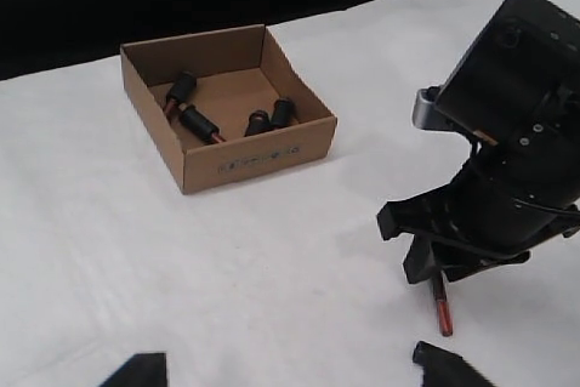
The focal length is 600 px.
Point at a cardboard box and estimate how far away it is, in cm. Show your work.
Pixel: (242, 68)
Edges: (143, 122), (302, 82)
Apparent size = √((302 − 143)² + (122 − 82)²) = 164 px
Real size ≈ 15.6 cm
Distance = focal length × real size / apparent size = 600 × 15.6 / 164 = 57.1 cm
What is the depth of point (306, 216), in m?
0.535
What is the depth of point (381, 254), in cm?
52.3
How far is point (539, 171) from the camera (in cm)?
33.5
